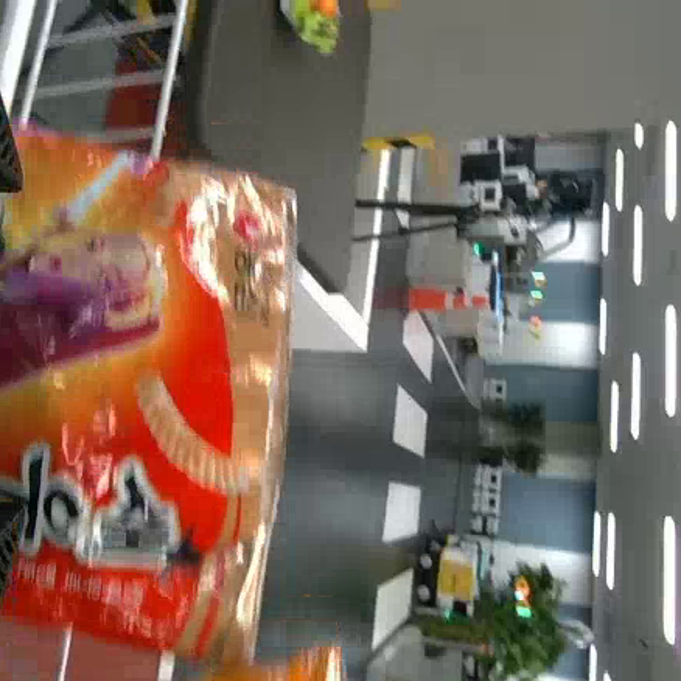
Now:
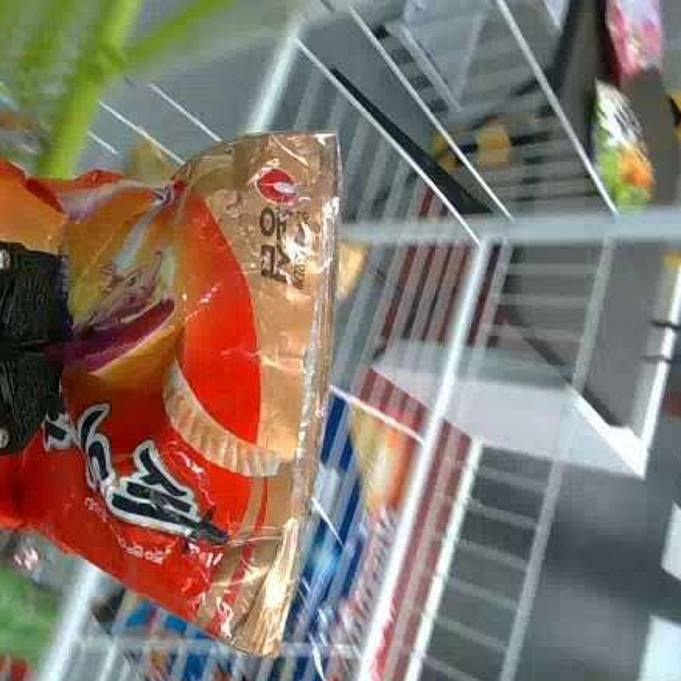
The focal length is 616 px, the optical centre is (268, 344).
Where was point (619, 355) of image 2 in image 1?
[328, 216]
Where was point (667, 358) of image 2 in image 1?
[376, 235]
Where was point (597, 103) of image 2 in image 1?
out of view
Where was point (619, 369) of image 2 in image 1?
[330, 231]
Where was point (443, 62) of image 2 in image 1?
out of view
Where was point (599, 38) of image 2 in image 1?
out of view
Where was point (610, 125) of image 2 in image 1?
out of view
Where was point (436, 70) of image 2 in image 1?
out of view
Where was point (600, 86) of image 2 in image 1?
out of view
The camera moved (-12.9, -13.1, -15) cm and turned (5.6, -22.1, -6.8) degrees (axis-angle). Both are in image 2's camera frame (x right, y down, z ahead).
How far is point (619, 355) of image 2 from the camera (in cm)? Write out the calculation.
Match in image 1: (328, 216)
Lens distortion: small
Without the rotation = (328, 216) rotated by (-5.6, 22.1, 6.8) degrees = (601, 290)
Shift in y = 290 − 355 = -65 px
Pixels from centre = 290 − 344 = -54 px
Depth = (focal length × move down − pixels from centre × move ahead) ÷ shift = (616 × (-13.1) − (-54) × (-15)) ÷ (-65) = (-8069.6 − 810) ÷ (-65) = -8879.6 ÷ (-65) = 136.6 cm
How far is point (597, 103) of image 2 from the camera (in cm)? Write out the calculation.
Match in image 1: out of view, so can't triangulate
Depth by eye ≈ 108.5 cm
